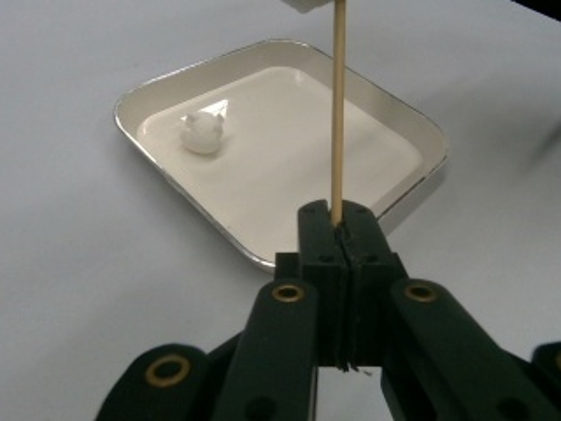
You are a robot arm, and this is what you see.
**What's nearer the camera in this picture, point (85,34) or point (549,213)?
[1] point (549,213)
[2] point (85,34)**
[1]

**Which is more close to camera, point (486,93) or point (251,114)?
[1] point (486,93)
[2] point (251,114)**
[2]

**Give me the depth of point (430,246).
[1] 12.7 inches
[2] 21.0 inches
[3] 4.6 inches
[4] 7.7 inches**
[4]

